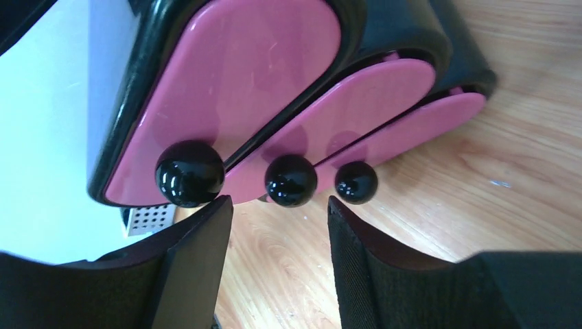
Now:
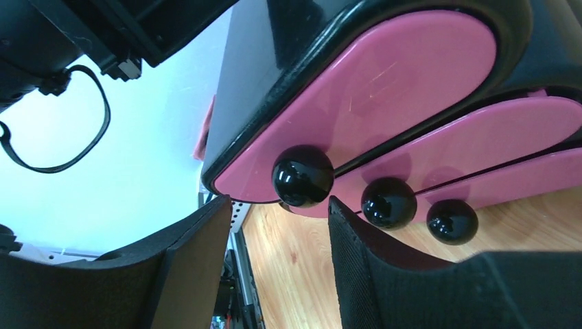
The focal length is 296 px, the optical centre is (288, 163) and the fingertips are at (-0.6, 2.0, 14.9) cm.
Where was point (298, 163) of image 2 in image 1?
[181, 162]
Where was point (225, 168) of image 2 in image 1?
[112, 175]
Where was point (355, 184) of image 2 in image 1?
[255, 168]
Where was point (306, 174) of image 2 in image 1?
[192, 172]
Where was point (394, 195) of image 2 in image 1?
[293, 171]
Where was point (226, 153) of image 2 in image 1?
[104, 159]
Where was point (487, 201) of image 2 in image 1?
[385, 157]
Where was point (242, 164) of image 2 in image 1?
[126, 169]
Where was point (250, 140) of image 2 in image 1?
[125, 142]
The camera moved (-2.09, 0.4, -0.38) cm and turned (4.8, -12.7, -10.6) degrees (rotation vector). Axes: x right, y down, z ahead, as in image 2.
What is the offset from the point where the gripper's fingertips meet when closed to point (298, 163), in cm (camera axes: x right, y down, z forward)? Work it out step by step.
Same point in image 1: (181, 162)
Lens distortion: small
Without the rotation = (181, 162) rotated by (-4.8, 12.7, 10.6) degrees = (250, 173)
Parallax in x = 250 − 298 = -48 px
Pixels from centre = 250 − 288 = -38 px
Depth = (focal length × move right − pixels from centre × move ahead) / parallax = (296 × (-2.09) − (-38) × (-0.38)) / (-48) = (-618.64 − 14.44) / (-48) = -633.08 / (-48) = 13.2 cm
Right of the camera = (x − centre x) × depth / focal length = (298 − 288) × 13.2 / 296 = 0.4 cm
Down from the camera = (y − centre y) × depth / focal length = (163 − 163) × 13.2 / 296 = 0.0 cm
From the fingertips = (right, down, depth) − fingertips = (0.4, 0.0, 13.2) − (-0.6, 2.0, 14.9) = (1.0, -2.0, -1.7) cm
Would closing now pinch that exact spot? no
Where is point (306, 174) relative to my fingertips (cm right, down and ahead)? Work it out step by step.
Same point in image 1: (192, 172)
Lens distortion: small
Without the rotation = (192, 172) rotated by (-4.8, 12.7, 10.6) degrees = (258, 185)
Parallax in x = 258 − 306 = -48 px
Pixels from centre = 258 − 288 = -30 px
Depth = (focal length × move right − pixels from centre × move ahead) / parallax = (296 × (-2.09) − (-30) × (-0.38)) / (-48) = (-618.64 − 11.4) / (-48) = -630.04 / (-48) = 13.1 cm
Right of the camera = (x − centre x) × depth / focal length = (306 − 288) × 13.1 / 296 = 0.8 cm
Down from the camera = (y − centre y) × depth / focal length = (174 − 163) × 13.1 / 296 = 0.5 cm
From the fingertips = (right, down, depth) − fingertips = (0.8, 0.5, 13.1) − (-0.6, 2.0, 14.9) = (1.4, -1.5, -1.8) cm
Would closing now pinch that exact spot? no
